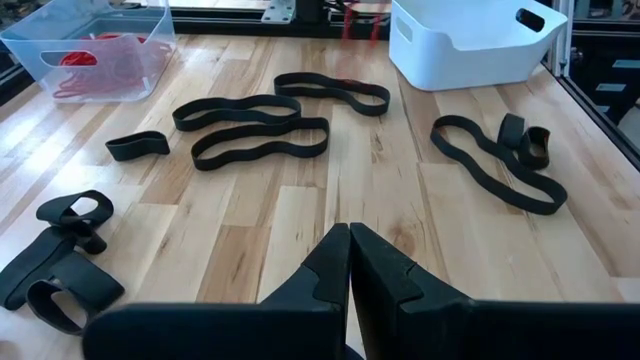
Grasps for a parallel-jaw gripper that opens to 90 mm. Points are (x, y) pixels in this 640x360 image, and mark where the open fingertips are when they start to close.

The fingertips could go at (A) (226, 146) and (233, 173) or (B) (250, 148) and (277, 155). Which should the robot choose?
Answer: A

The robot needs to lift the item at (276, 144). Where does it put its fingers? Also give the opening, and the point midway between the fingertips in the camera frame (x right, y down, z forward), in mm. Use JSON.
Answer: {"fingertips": [[246, 143], [247, 168]], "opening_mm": 39, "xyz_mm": [-77, -27, 332]}

